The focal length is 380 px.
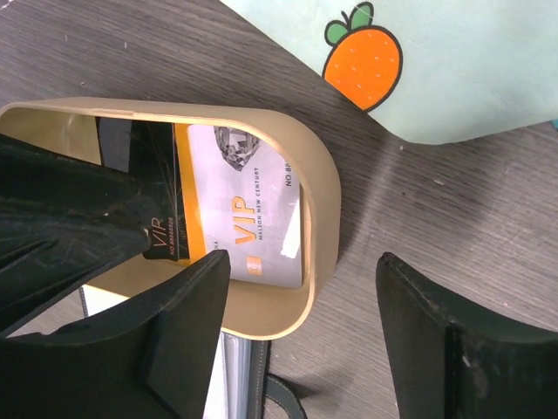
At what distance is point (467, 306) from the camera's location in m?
0.086

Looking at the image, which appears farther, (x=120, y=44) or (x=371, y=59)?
(x=120, y=44)

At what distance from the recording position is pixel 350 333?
8.08 inches

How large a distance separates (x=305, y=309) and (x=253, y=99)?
100 mm

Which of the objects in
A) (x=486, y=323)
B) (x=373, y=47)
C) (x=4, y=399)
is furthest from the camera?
(x=373, y=47)

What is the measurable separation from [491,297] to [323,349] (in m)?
0.098

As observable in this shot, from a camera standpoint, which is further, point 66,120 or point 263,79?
point 66,120

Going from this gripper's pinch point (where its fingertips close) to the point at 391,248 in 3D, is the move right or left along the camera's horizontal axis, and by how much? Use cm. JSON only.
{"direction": "right", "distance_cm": 4.6}

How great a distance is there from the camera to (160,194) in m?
0.214

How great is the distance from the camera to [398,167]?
162 mm

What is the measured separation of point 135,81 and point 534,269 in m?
0.216

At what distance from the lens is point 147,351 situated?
7.6 cm

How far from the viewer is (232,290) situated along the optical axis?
20.7 centimetres

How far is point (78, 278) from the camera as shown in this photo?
0.165 m

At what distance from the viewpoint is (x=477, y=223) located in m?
0.155

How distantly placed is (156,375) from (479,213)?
0.448 feet

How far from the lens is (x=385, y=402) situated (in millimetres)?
212

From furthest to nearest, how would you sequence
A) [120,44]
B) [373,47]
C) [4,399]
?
[120,44] → [373,47] → [4,399]

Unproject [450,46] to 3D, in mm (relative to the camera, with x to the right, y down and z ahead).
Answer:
(60, -57, 127)

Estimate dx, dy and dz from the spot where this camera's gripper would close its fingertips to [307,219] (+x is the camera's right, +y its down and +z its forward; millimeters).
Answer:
(6, -15, 36)

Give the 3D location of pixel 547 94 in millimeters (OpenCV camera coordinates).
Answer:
(82, -35, 109)

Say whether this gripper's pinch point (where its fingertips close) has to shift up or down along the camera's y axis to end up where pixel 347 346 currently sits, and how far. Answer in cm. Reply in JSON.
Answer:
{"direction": "down", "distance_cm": 5.8}

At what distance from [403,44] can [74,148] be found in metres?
0.193

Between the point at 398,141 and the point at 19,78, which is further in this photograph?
the point at 19,78

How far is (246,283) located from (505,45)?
0.528ft

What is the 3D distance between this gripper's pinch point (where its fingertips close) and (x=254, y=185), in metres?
0.053

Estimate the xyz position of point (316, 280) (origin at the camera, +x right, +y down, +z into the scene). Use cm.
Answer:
(1.5, 2.9, 15.1)
